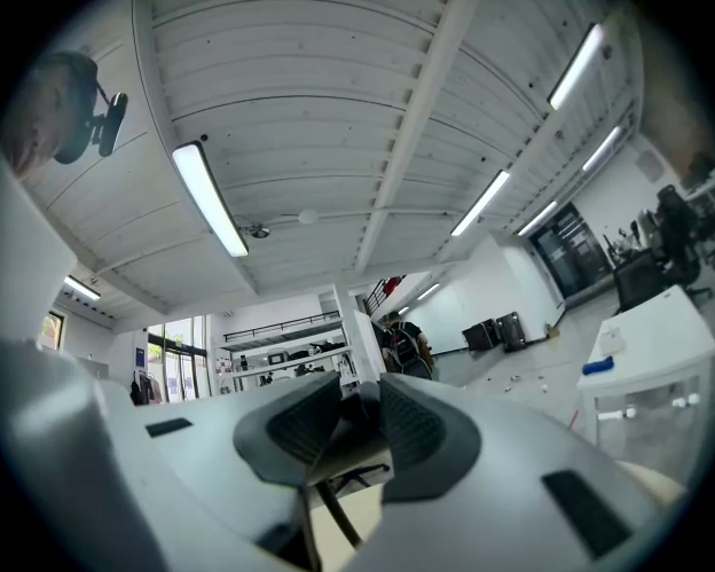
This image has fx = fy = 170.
Taking 0.95 m as the threshold, is point (x=289, y=366) beyond it from the camera? Reply YES or NO.
Answer: YES
Can you tell how far point (x=458, y=248) is from the camera? No need to be exact. Tell me briefly.
Answer: Roughly 3.8 m.
Depth reading at point (x=405, y=226)? No need to be exact. Tell me briefly.
Answer: Roughly 2.6 m from the viewpoint.
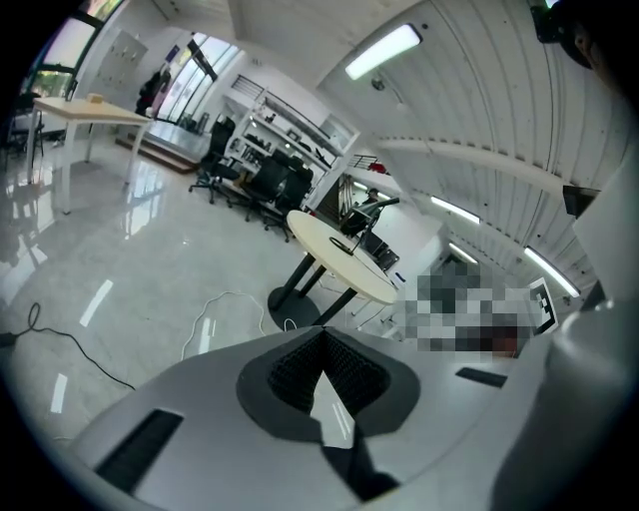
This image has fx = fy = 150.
Taking 2 m as the threshold, is point (x=404, y=172) beyond it from the camera? Reply YES or NO.
Answer: YES
Can you tell how far point (x=249, y=300) is from the camera? No need to be exact. Tell me briefly.
Answer: Roughly 1.1 m.
Depth reading at point (x=356, y=134)? No need to be exact. Tell me briefly.
Answer: Roughly 2.9 m from the viewpoint.
